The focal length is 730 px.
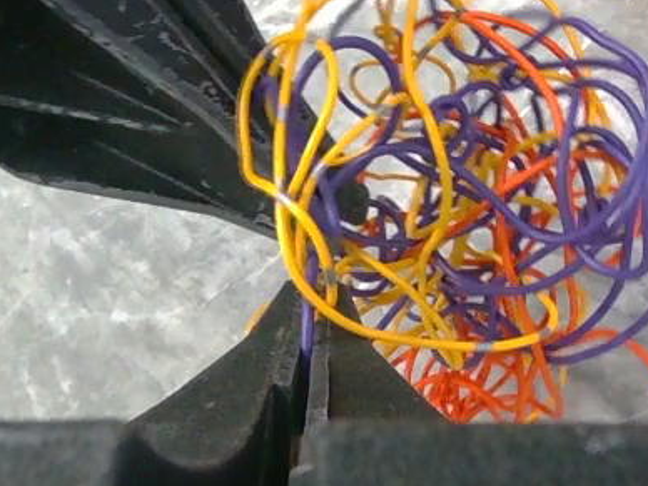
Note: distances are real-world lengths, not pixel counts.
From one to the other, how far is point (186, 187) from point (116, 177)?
1.6 cm

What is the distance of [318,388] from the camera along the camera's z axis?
0.090 m

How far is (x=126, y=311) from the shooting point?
33.2 cm

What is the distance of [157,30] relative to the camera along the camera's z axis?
0.412 ft

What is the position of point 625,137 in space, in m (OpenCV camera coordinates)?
(0.105, -0.037, 0.247)

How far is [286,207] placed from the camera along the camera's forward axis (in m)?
0.135

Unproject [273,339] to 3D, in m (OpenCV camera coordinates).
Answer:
(-0.007, 0.014, 0.109)

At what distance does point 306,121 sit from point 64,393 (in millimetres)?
240

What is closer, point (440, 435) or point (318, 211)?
point (440, 435)

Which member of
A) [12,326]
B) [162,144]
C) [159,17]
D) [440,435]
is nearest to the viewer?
[440,435]

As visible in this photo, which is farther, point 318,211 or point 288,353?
point 318,211

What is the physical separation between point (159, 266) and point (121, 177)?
175 millimetres

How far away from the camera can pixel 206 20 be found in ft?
0.431

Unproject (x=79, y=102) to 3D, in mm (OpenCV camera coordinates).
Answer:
(-48, -28, 143)

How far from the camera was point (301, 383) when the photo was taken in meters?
0.093

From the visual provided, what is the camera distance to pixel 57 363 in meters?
0.342

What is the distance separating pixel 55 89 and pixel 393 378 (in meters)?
0.094

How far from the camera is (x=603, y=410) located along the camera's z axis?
223mm

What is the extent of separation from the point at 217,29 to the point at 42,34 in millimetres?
39

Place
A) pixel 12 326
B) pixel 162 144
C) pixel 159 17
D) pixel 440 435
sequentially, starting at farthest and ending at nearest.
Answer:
1. pixel 12 326
2. pixel 162 144
3. pixel 159 17
4. pixel 440 435

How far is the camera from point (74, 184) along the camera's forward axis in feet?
0.527

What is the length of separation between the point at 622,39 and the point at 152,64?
7.79 inches
